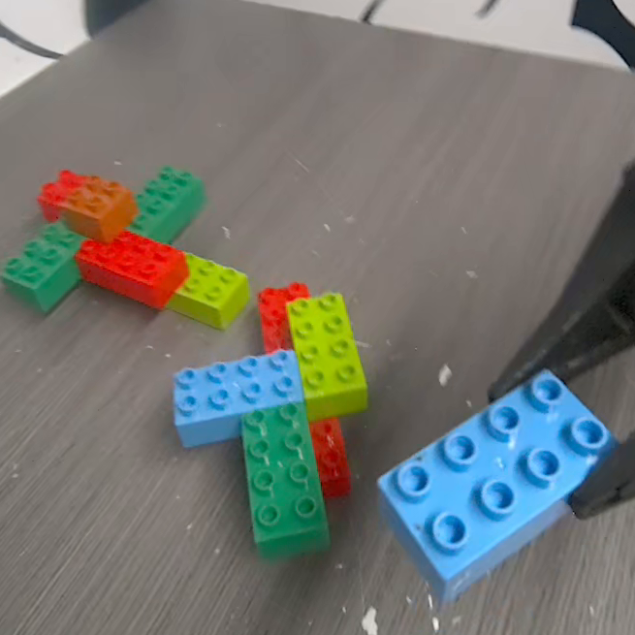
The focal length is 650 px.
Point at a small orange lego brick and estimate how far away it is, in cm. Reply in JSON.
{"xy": [97, 211], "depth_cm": 40.6}
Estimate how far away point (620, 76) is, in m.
0.592
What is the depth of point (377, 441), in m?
0.351
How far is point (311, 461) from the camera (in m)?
0.301
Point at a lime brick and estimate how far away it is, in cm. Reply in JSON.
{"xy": [316, 316], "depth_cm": 36.0}
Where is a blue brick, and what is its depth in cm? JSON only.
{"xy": [478, 494], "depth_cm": 17.9}
